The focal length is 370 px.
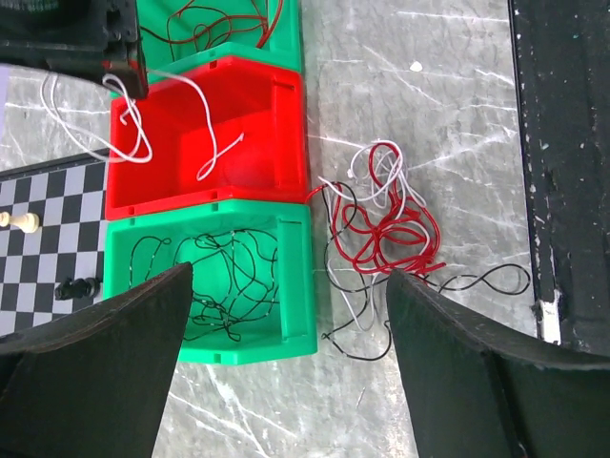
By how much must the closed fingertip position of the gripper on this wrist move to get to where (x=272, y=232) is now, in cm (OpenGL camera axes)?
(-2.3, 1.7, -19.9)

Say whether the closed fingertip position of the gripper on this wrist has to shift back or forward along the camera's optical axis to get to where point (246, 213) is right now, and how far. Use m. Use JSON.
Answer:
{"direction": "forward", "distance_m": 0.138}

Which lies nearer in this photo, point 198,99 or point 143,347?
point 143,347

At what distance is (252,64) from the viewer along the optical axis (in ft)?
1.02

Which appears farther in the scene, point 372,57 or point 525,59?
point 372,57

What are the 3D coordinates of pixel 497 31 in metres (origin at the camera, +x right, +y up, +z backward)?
(0.154, 0.160, -0.295)

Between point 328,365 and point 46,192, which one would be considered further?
point 46,192

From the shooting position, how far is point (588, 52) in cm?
26.5

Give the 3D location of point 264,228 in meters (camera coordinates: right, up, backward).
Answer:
(-0.036, 0.003, -0.345)

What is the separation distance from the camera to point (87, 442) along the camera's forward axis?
0.261 ft

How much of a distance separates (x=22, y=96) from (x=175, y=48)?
1.045ft

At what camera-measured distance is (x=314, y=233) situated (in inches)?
13.25

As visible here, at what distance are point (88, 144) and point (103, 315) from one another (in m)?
0.48

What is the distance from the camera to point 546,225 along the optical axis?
26.3 centimetres

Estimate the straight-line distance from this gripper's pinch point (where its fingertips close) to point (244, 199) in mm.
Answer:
150

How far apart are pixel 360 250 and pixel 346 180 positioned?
7.2 centimetres

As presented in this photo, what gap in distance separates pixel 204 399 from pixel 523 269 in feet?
1.00

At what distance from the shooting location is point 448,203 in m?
0.29

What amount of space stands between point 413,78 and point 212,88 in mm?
176

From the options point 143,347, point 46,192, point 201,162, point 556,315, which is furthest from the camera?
point 46,192

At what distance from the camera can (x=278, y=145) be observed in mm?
311

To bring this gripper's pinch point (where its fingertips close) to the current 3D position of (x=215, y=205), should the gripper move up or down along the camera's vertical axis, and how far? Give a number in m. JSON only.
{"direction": "up", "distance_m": 0.038}

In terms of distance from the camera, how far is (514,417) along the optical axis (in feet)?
0.20

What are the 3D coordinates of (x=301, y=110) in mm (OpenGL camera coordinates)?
(-2, 106, -327)

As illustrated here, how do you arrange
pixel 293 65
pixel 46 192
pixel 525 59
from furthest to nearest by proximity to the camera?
pixel 46 192
pixel 293 65
pixel 525 59

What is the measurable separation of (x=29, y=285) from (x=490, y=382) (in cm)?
55.3

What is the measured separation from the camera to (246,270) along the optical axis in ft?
1.16
